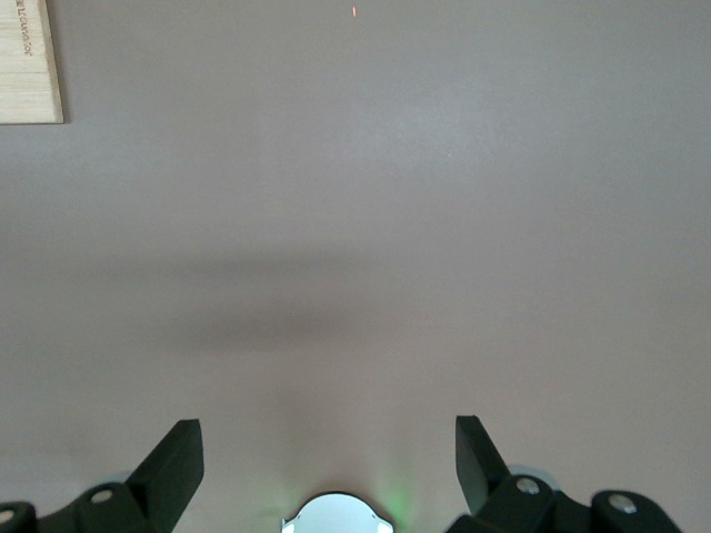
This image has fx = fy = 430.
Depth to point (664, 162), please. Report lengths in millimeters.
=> roughly 597 mm
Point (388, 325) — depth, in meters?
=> roughly 0.660 m
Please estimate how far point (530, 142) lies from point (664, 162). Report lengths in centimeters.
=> roughly 19.2 cm
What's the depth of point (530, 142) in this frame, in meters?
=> roughly 0.596 m
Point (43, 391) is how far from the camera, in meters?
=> roughly 0.697 m
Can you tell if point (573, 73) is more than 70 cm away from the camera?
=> no
